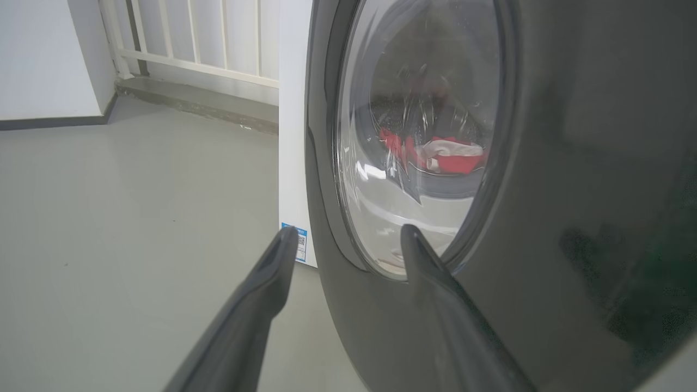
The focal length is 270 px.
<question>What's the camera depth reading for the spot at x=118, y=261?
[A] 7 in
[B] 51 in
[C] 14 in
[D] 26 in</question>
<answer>[D] 26 in</answer>
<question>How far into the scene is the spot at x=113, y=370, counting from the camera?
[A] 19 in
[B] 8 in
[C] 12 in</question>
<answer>[A] 19 in</answer>
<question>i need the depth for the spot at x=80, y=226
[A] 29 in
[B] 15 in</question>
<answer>[A] 29 in</answer>
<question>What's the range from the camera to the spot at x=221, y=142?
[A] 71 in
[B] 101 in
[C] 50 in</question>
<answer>[C] 50 in</answer>
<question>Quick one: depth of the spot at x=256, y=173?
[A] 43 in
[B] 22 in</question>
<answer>[A] 43 in</answer>
